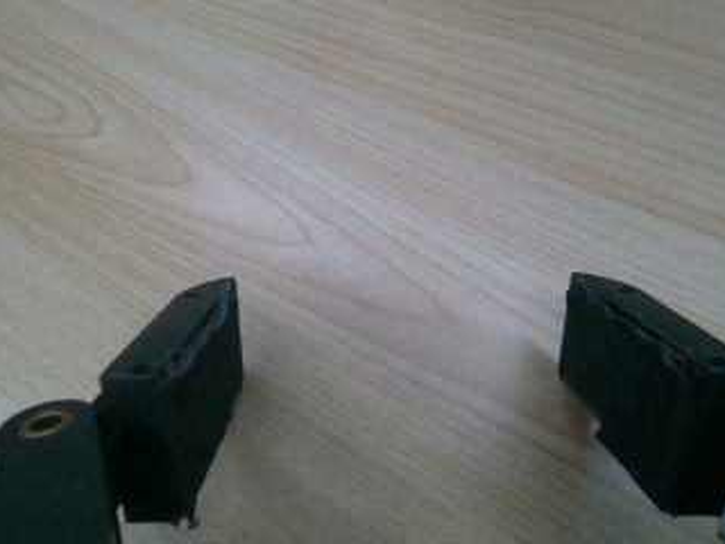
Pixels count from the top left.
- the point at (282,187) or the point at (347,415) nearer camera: The point at (347,415)
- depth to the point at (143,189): 5.2 in
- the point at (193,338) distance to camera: 2.9 in
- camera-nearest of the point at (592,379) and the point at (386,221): The point at (592,379)
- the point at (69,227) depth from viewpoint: 5.0 in
